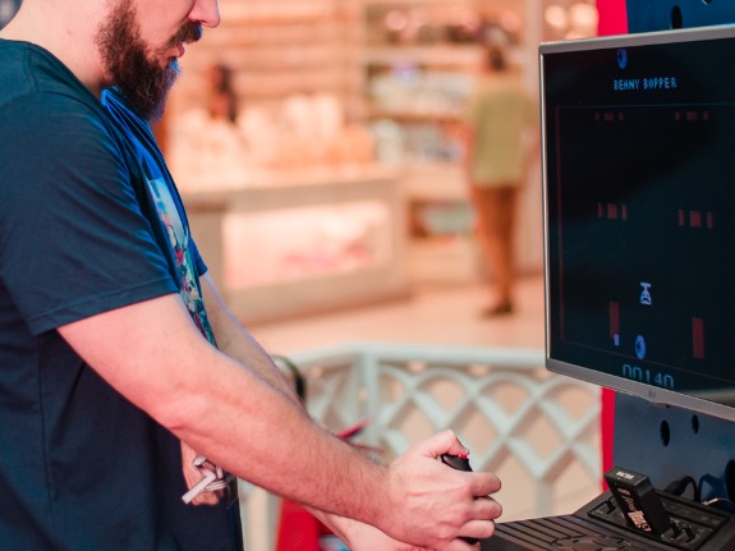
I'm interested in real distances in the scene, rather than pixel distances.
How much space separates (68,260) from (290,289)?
8.72 metres

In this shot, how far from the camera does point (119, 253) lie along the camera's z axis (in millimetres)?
1578

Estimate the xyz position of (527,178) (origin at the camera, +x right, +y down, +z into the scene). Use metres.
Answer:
(1.27, -0.77, 12.43)

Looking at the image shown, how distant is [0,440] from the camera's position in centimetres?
168

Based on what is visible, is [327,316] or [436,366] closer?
[436,366]

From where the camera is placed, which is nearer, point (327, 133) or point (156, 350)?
point (156, 350)

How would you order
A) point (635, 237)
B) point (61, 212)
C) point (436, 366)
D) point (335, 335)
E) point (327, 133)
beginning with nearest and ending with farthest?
1. point (61, 212)
2. point (635, 237)
3. point (436, 366)
4. point (335, 335)
5. point (327, 133)

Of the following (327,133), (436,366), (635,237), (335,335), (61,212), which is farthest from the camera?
(327,133)

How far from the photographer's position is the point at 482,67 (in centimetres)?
1034

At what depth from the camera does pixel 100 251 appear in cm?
157

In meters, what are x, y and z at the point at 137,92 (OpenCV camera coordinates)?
(-0.27, -0.21, 1.79)

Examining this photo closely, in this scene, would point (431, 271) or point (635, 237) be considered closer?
point (635, 237)

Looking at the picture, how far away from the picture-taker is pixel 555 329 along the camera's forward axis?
2108mm

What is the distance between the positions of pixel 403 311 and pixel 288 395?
30.0 feet

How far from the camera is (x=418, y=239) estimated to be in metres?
12.1

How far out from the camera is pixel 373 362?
403 centimetres

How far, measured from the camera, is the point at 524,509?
529 cm

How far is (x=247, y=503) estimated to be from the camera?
400 cm

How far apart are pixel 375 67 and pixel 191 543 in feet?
35.3

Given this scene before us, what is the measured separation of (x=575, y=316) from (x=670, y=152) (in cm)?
32

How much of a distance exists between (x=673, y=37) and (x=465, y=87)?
10.3 meters

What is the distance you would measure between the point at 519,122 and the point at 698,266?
27.9 ft

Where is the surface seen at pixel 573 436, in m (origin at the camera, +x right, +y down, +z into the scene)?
(0.50, 0.39, 3.81)
